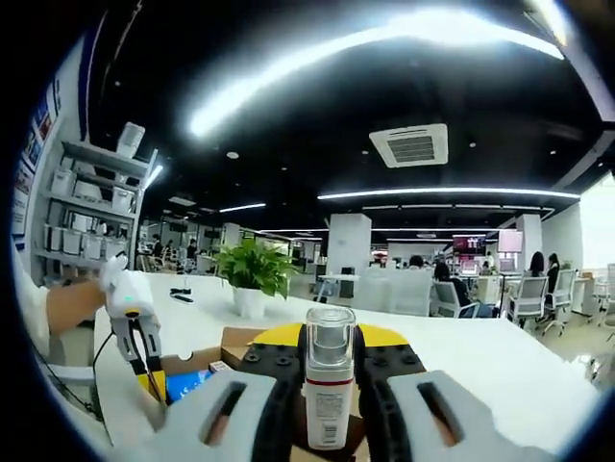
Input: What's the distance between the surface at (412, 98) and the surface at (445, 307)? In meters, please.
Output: Roughly 2.40 metres.
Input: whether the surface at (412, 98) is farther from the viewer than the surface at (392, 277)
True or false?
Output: True.
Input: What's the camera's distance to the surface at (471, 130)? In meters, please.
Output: Roughly 1.73 metres.
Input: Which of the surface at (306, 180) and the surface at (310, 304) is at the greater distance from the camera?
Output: The surface at (306, 180).
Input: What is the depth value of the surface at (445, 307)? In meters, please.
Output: Roughly 2.05 metres.
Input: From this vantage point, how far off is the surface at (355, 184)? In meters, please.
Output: Roughly 3.69 metres.
